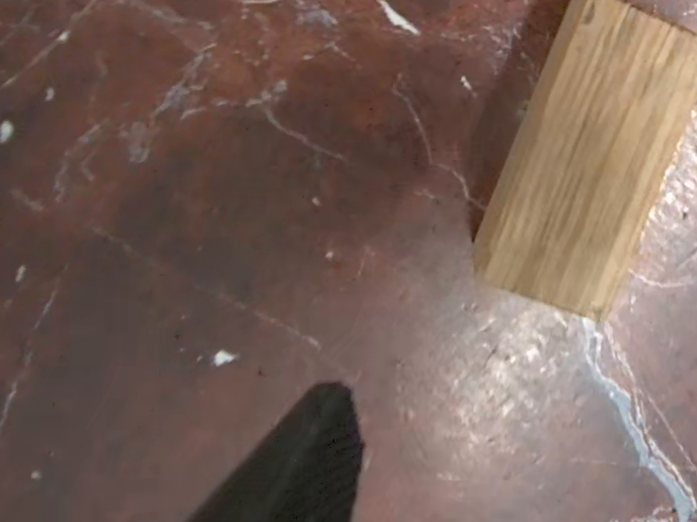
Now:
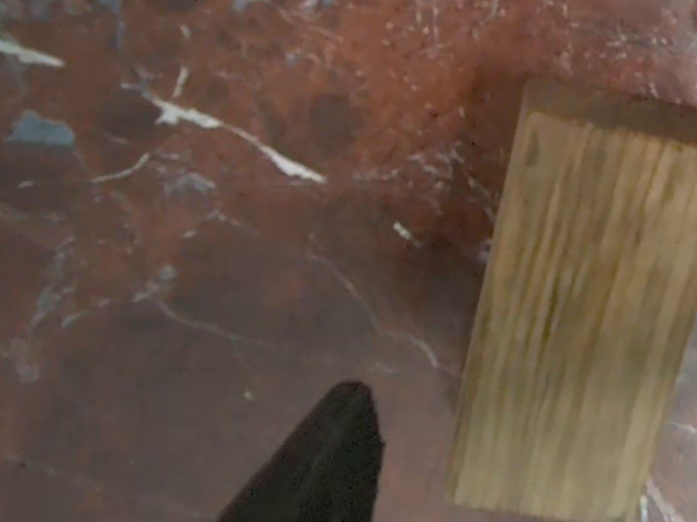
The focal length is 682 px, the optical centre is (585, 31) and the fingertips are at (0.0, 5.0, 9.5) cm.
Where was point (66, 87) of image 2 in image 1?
out of view
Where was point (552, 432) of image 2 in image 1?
[565, 228]
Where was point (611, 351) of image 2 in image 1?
[615, 170]
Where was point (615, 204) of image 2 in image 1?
[635, 62]
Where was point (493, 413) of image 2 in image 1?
[527, 206]
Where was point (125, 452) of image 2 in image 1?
[197, 239]
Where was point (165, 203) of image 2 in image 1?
[295, 30]
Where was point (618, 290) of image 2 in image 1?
[627, 125]
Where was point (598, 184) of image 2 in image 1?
[627, 44]
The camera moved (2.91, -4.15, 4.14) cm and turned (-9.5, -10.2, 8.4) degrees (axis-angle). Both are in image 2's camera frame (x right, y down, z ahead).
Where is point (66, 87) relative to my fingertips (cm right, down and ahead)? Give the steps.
Match in image 1: out of view, so can't triangulate
Estimated depth ≈ 9.8 cm
Right of the camera = (x − centre x) × depth ÷ focal length = (66 − 585) × 9.8 ÷ 682 = -7.5 cm
Down from the camera = (y − centre y) × depth ÷ focal length = (87 − 31) × 9.8 ÷ 682 = 0.8 cm
Offset = (right, down, depth) − fingertips = (-7.5, 0.8, 9.8) − (0.0, 5.0, 9.5) = (-7.5, -4.2, 0.3) cm
Is that point where the fingertips would close? no
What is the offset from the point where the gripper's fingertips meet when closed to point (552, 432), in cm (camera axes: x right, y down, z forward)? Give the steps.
Match in image 1: (565, 228)
Lens distortion: small
With the camera's turn undone = (565, 228) rotated by (9.5, 10.2, -8.4) degrees = (706, 104)
Shift in y = 104 − 432 = -328 px
Pixels from centre = 104 − 31 = 73 px
Depth = (focal length × move down − pixels from centre × move ahead) ÷ shift = (682 × (-4.15) − 73 × 4.14) ÷ (-328) = (-2830.3 − 302.22) ÷ (-328) = -3132.52 ÷ (-328) = 9.6 cm
Right of the camera ≈ -0.5 cm
Down from the camera ≈ 5.3 cm
Offset = (right, down, depth) − fingertips = (-0.5, 5.3, 9.6) − (0.0, 5.0, 9.5) = (-0.5, 0.3, 0.1) cm
Is that point where the fingertips would close? yes
